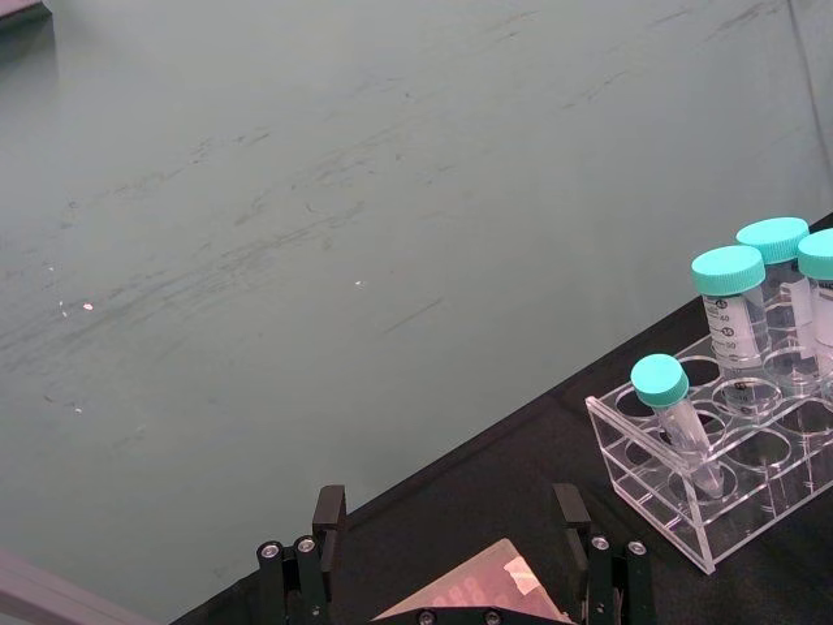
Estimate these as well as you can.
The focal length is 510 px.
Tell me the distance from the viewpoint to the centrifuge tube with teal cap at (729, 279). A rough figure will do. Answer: 27 centimeters
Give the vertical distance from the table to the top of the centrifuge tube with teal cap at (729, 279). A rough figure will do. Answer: 23 centimeters
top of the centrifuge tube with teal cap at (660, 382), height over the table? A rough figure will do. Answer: 16 centimeters
